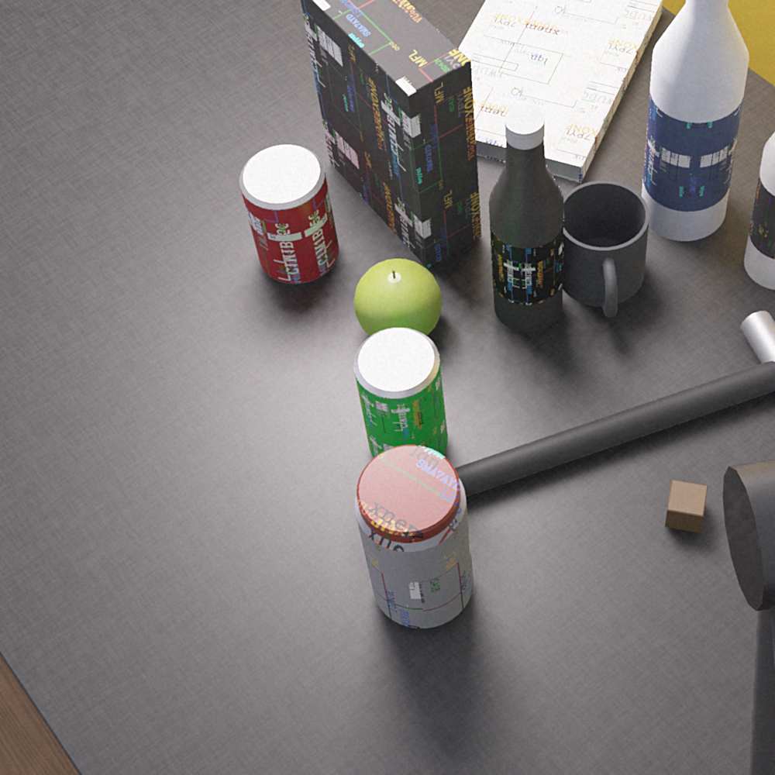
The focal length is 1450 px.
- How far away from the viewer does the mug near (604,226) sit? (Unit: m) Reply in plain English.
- The range from the camera to the mug near (604,226) is 1.30 m.
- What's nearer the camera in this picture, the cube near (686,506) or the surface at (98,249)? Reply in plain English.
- Between the cube near (686,506) and the surface at (98,249), the one that comes first in depth is the cube near (686,506).
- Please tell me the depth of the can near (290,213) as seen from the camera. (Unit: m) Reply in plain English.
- The image puts the can near (290,213) at a depth of 1.23 m.
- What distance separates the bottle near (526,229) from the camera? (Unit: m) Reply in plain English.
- Relative to the camera, the bottle near (526,229) sits at a depth of 1.15 m.
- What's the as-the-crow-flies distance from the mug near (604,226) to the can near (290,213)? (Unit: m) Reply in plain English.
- In the real scene, the mug near (604,226) and the can near (290,213) are separated by 0.28 m, point to point.
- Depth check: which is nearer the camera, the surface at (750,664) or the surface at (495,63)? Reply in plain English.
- From the camera's viewpoint, the closer of the surface at (750,664) and the surface at (495,63) is the surface at (750,664).
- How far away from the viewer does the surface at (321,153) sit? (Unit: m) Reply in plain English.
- The camera is separated from the surface at (321,153) by 1.40 m.
